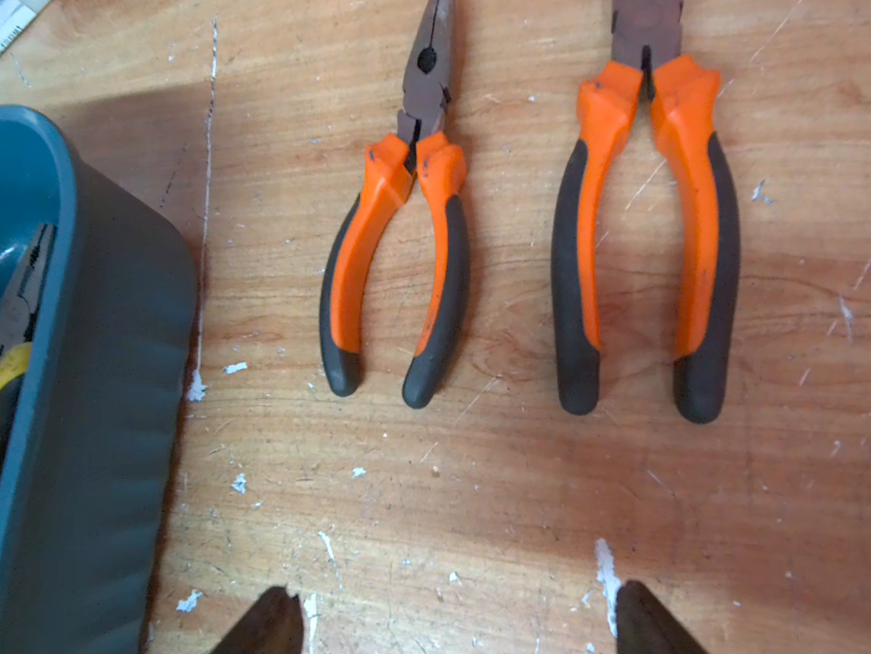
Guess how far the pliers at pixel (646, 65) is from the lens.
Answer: around 6.4 in
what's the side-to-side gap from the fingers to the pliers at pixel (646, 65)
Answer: right by 2.5 in
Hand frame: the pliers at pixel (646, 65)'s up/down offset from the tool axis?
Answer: up by 3.8 in
